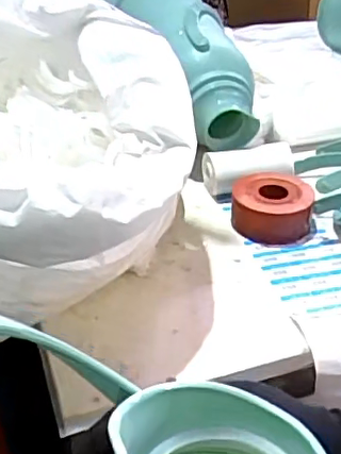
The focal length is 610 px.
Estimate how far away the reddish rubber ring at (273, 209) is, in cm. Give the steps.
Edge pixels: (231, 209), (313, 209)
True size ≈ 10.3 cm
Apparent size = 313 - 231 = 82 px
Distance from the camera = focal length × true size / apparent size = 610 × 10.3 / 82 = 76.6 cm
